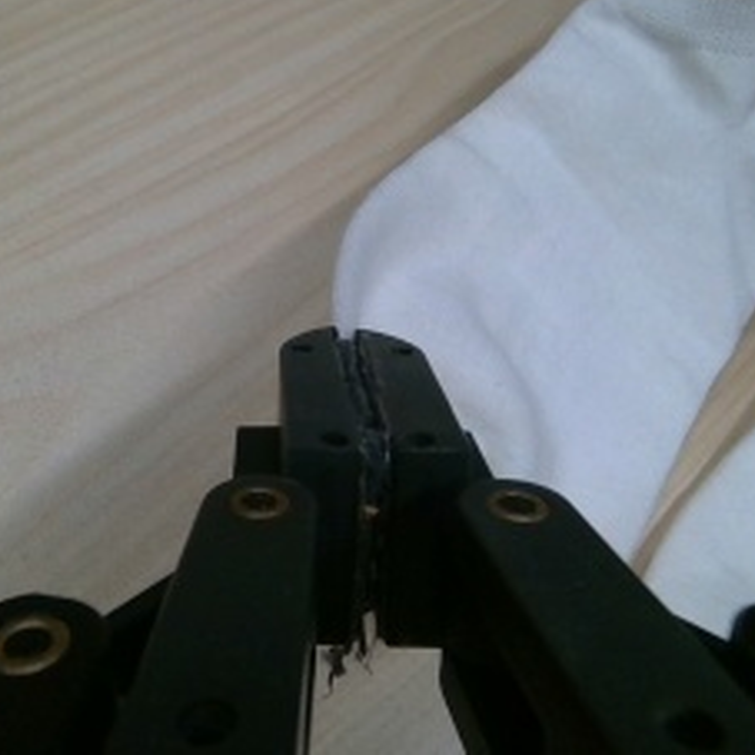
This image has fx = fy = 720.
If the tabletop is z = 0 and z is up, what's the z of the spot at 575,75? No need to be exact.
around 3 cm
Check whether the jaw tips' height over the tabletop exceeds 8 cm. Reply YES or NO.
NO
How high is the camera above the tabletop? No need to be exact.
around 14 cm
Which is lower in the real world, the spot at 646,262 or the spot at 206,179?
the spot at 206,179
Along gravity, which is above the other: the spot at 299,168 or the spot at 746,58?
the spot at 746,58
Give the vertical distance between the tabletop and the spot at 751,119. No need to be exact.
around 3 cm
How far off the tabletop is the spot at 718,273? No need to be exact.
around 2 cm
